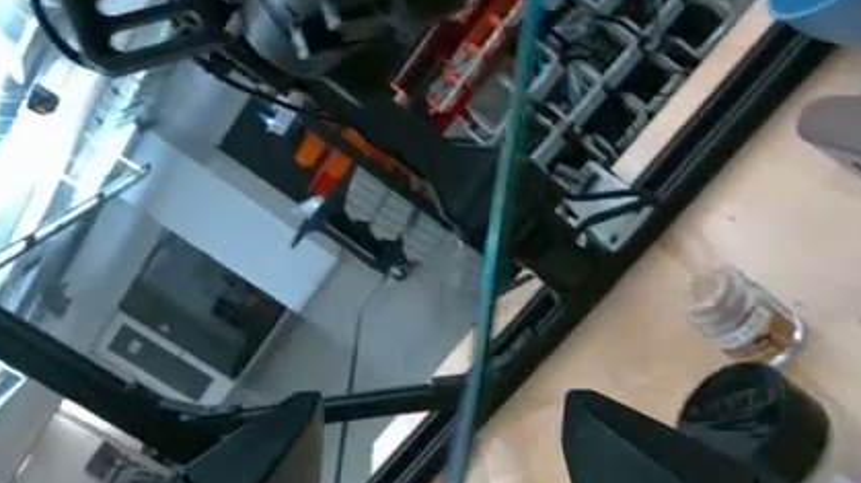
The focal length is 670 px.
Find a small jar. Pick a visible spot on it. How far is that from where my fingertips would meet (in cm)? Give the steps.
Where the fingertips would meet: at (441, 415), depth ≈ 10.9 cm
Small jar: at (751, 325), depth ≈ 35.6 cm
Ahead = object depth - fingertip depth = 35.6 - 10.9 = 24.7 cm
Right of the fingertips ≈ 19.2 cm
Down from the fingertips ≈ -0.6 cm
Total distance = √(ahead² + right² + down²) = √(24.7² + 19.2² + (-0.6)²) = 31.3 cm
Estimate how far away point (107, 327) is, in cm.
483.4
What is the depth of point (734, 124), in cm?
52.2
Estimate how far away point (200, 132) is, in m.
4.56
